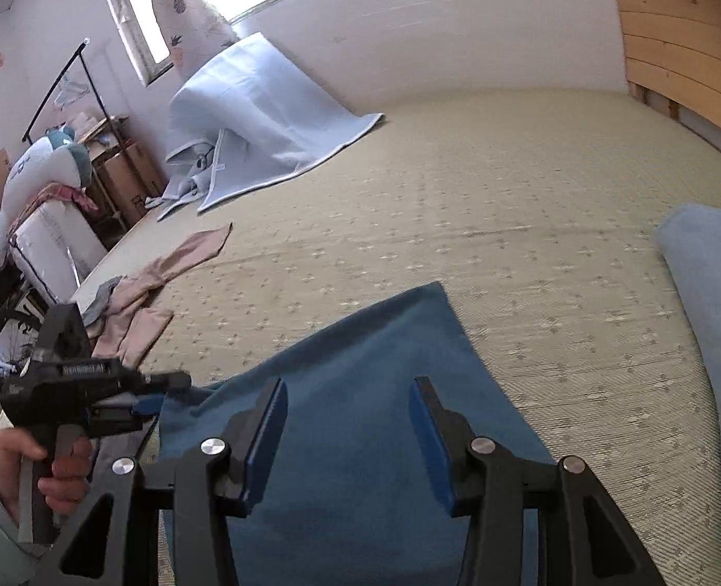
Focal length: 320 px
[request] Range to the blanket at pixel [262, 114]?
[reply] 29.2 inches.
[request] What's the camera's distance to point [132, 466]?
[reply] 2.3 inches.
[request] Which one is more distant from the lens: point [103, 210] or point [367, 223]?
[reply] Point [103, 210].
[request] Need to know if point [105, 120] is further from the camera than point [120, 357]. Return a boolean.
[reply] True
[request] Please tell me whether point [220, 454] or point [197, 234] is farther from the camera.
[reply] Point [197, 234].
